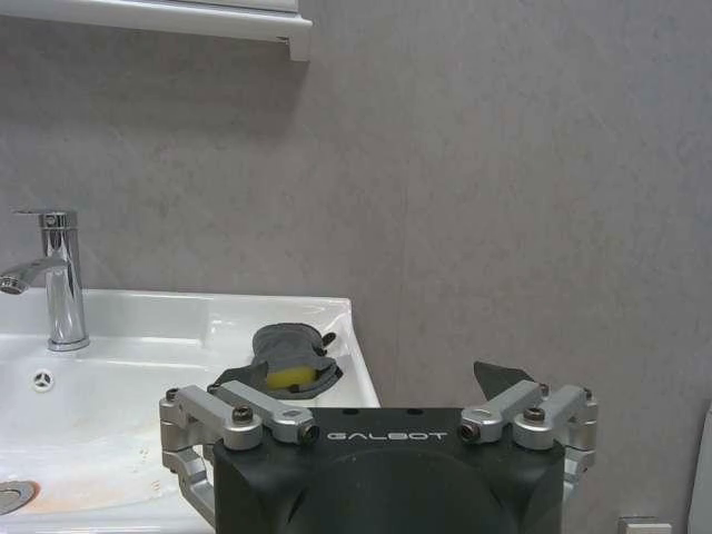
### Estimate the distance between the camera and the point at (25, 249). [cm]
That's 65.3 cm.

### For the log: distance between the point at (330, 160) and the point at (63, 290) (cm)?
Best guess: 42.5 cm.

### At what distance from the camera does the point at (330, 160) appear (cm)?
That's 68.5 cm.

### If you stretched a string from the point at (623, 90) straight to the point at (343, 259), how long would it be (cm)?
It's about 54.6 cm.

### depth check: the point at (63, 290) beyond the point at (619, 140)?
no

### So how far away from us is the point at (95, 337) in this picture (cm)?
64.4 cm or so.

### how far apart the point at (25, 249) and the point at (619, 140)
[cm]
I get 97.3 cm.

